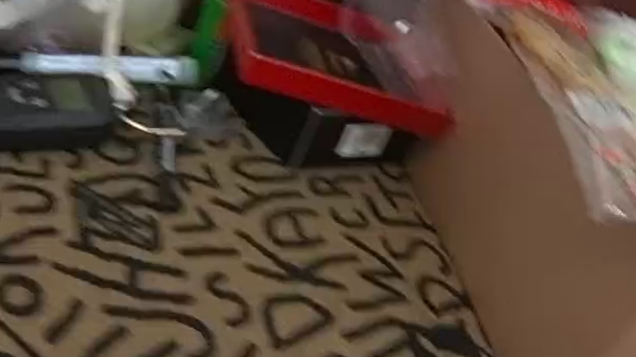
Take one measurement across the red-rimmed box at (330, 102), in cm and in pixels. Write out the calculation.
Physical size ≈ 14.2 cm
Opposite edges: (229, 4), (389, 159)
Size in pixels = √((389 − 229)² + (159 − 4)²) = 223 px
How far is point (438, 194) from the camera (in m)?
0.461
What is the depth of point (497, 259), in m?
0.400
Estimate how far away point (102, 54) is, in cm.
43.4
